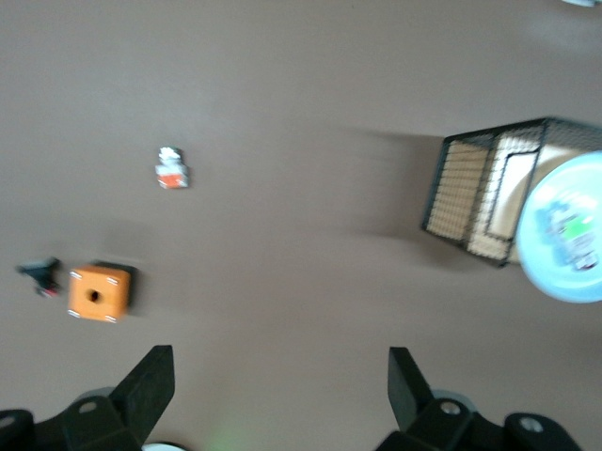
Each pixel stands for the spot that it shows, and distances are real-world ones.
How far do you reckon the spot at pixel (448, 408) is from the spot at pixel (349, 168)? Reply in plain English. The segment joining the spot at pixel (448, 408) and the spot at pixel (349, 168) has a length of 52.4 cm.
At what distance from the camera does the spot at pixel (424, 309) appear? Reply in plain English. Seen from the camera, the spot at pixel (424, 309) lies at a depth of 64.6 cm.
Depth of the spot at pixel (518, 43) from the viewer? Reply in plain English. The spot at pixel (518, 43) has a depth from the camera of 57.1 cm.
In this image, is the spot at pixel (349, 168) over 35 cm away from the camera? yes
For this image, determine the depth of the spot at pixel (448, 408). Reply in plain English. Judging by eye, the spot at pixel (448, 408) is 10.3 cm from the camera.
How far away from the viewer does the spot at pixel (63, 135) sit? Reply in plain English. From the lens, the spot at pixel (63, 135) is about 59.0 cm away.
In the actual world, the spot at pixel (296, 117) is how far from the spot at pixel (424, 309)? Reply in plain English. As the crow flies, the spot at pixel (296, 117) to the spot at pixel (424, 309) is 39.8 cm.
